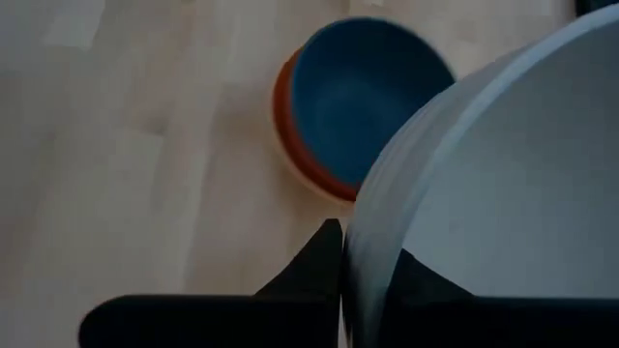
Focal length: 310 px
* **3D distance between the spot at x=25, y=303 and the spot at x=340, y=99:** 28 cm
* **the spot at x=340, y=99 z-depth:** 26 cm
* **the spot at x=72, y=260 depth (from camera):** 24 cm
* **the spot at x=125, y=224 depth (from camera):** 25 cm
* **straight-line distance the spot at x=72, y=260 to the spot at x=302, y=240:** 18 cm
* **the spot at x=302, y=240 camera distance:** 27 cm
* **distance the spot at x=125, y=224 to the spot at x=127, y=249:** 2 cm
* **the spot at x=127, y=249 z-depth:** 25 cm
